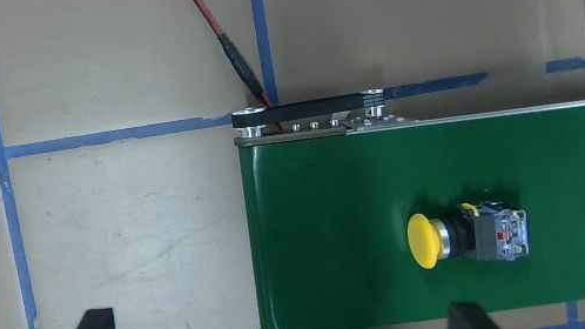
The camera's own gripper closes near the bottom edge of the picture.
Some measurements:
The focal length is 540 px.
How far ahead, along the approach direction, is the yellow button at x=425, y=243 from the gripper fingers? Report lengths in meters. 0.233 meters
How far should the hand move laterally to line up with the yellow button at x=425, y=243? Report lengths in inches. Right by 5.0 inches
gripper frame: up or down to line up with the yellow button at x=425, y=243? Down
